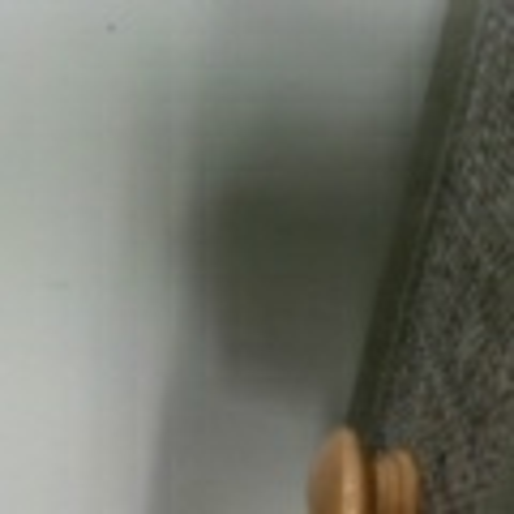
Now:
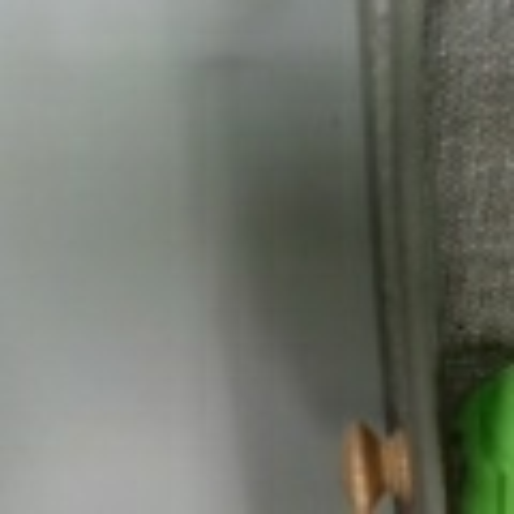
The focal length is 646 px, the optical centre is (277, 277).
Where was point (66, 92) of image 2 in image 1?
out of view
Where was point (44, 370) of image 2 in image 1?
out of view
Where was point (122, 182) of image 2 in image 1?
out of view
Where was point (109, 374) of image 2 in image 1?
out of view
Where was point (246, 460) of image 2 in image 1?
out of view
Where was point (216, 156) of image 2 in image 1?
out of view
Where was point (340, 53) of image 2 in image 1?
out of view
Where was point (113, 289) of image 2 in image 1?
out of view
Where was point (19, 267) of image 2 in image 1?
out of view
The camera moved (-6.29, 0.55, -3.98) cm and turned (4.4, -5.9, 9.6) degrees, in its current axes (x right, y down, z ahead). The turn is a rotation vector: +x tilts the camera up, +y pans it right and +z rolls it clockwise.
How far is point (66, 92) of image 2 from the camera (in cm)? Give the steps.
Match in image 1: out of view, so can't triangulate
Depth by eye ≈ 24.5 cm
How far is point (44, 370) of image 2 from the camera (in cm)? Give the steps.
Match in image 1: out of view, so can't triangulate
Depth by eye ≈ 28.9 cm
